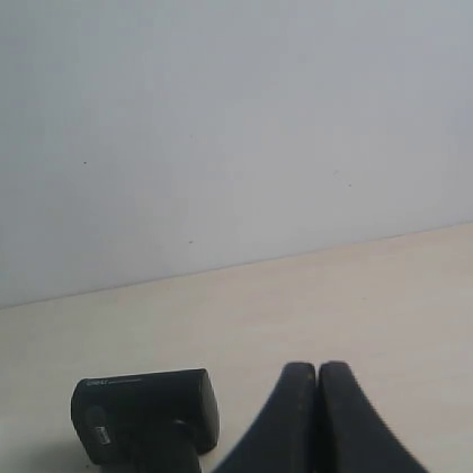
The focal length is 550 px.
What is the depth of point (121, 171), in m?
0.645
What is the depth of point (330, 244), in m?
0.710
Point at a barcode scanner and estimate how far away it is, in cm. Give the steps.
Pixel: (153, 421)
Endpoints: (87, 452), (217, 441)
Apparent span = √((217 − 87)² + (452 − 441)²) = 130 px
Actual span ≈ 9.4 cm
Depth = focal length × actual span ÷ apparent span = 550 × 9.4 ÷ 130 = 39.8 cm
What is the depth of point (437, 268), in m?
0.618
